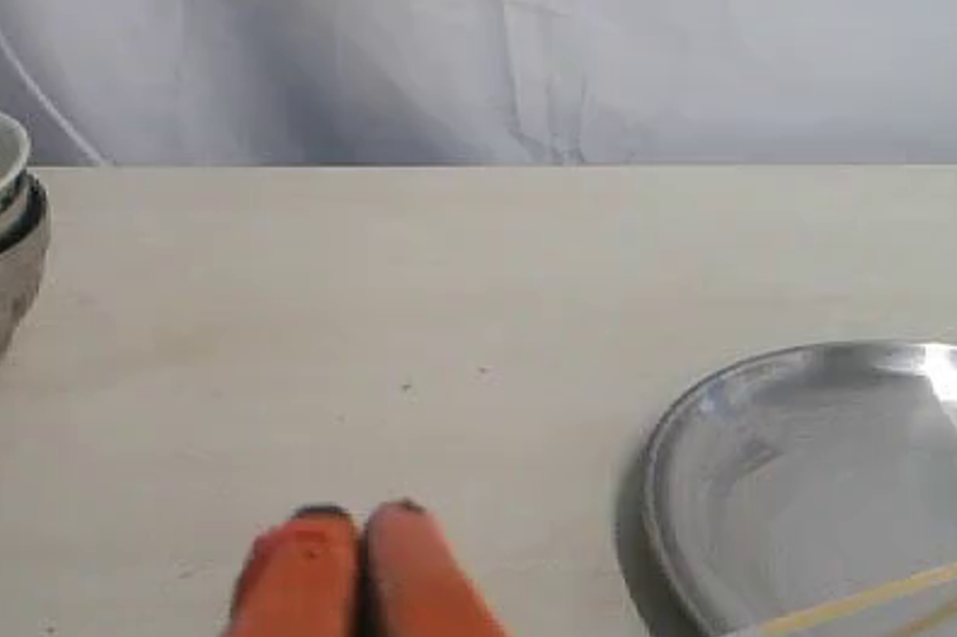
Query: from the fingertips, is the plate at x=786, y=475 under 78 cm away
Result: Yes.
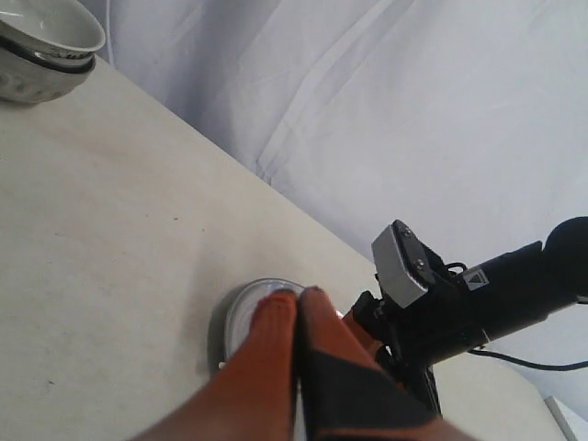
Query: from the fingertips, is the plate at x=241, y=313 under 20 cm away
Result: No.
